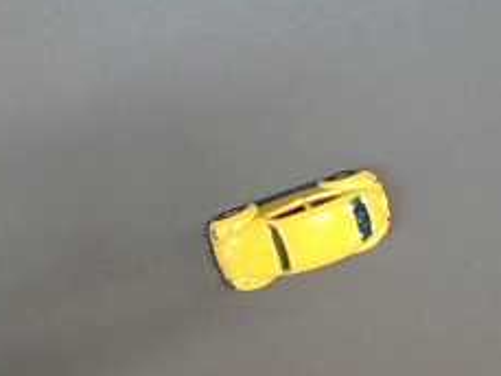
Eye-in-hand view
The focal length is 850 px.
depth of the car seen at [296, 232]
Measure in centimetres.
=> roughly 48.4 cm
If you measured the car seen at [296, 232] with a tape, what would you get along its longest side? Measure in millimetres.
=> roughly 107 mm
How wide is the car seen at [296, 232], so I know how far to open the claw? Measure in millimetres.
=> roughly 48 mm
